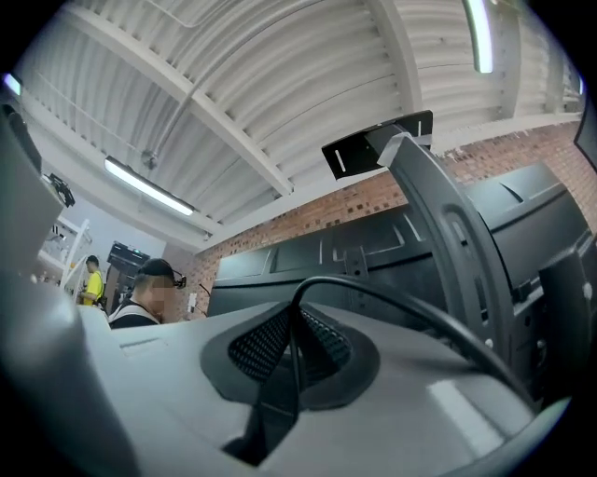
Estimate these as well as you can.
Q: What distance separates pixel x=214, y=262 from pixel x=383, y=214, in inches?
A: 82.0 in.
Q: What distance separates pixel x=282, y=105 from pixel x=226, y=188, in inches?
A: 44.3 in.
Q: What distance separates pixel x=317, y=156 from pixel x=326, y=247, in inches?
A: 52.3 in.
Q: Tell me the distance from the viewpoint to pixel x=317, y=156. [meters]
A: 1.315 m.
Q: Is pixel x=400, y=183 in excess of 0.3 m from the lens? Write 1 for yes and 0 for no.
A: 0
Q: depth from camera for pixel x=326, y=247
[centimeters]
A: 28.4 cm.
